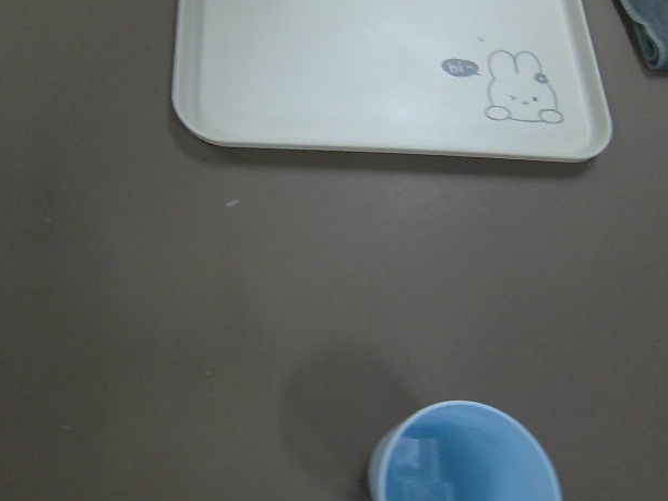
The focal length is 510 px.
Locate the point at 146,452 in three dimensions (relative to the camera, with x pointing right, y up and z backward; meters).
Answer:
(-0.101, -0.109, -0.271)

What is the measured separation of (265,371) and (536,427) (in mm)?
163

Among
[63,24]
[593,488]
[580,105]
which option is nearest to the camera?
[593,488]

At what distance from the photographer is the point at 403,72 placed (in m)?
0.37

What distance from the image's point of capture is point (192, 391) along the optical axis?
0.28 m

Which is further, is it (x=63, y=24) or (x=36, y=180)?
(x=63, y=24)

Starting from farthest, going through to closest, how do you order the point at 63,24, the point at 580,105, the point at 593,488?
the point at 580,105
the point at 63,24
the point at 593,488

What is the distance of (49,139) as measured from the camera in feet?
1.06

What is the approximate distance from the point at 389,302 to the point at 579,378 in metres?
0.13

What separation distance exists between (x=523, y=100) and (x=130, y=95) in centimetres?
27.9

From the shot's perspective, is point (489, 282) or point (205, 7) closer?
point (489, 282)

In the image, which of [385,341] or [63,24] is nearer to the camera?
[385,341]

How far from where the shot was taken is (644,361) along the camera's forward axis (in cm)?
32.3

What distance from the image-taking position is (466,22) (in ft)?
1.30

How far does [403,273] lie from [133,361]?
6.63 inches

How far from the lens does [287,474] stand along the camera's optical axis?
0.28 metres

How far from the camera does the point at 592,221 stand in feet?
1.16

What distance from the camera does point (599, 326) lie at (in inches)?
12.89

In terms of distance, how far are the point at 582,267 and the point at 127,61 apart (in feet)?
1.11

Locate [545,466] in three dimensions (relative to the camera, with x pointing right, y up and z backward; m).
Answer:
(0.093, -0.095, -0.224)

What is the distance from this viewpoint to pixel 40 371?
0.910 feet

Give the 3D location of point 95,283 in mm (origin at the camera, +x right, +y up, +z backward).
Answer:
(-140, -19, -297)

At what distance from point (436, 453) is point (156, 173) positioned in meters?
0.24
